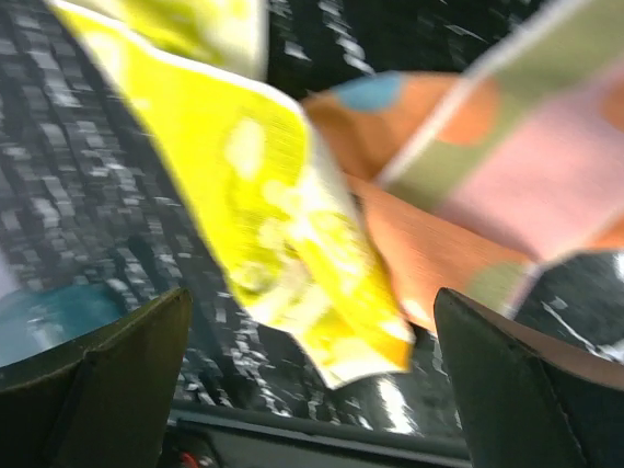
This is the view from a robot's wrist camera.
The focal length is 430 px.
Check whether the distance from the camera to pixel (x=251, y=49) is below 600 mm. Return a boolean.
True
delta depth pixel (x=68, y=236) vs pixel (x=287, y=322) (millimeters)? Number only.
232
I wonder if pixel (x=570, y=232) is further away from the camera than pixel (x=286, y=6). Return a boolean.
False
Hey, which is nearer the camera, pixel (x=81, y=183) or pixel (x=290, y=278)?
pixel (x=290, y=278)
